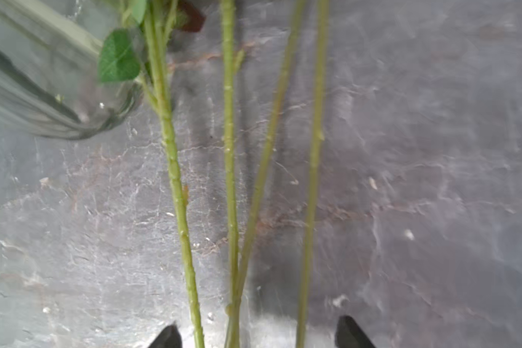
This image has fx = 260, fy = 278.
**Ranked by vertical place in the image, with rank 1 nearest the top edge, which of the thin green stem at pixel 154,40 or the long green stem at pixel 317,137 has the lower-numbered rank?**
The thin green stem

**Sweeping across the picture rightward, which of the long green stem at pixel 317,137 or the thin green stem at pixel 154,40 gets touched first?**
The thin green stem

**If a robot misplaced the thin green stem at pixel 154,40 onto the long green stem at pixel 317,137's location, which direction in the image fixes it, left or right?**
Left

**In a y-up frame laid over the photo, is the y component of the offset vector from the thin green stem at pixel 154,40 toward the long green stem at pixel 317,137 positive or negative?**
Negative

